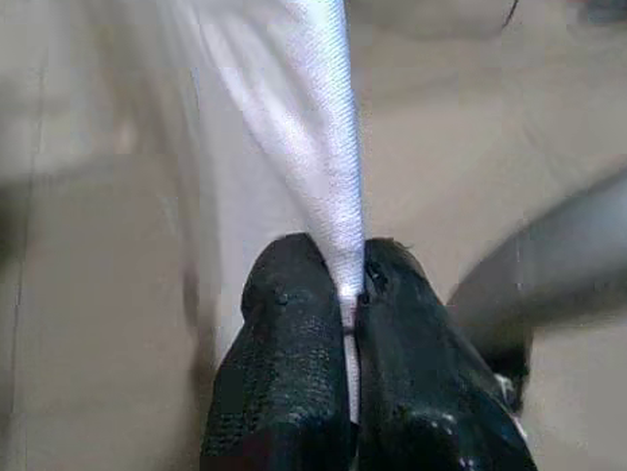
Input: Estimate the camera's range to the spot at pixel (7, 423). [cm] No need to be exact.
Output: 96 cm, roughly.
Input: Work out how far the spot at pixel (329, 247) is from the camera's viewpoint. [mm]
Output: Somewhere near 77 mm.
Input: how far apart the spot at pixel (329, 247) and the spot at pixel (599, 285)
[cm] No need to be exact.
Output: Just about 39 cm.
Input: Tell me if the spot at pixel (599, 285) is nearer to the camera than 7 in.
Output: nope
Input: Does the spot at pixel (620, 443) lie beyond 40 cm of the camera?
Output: yep
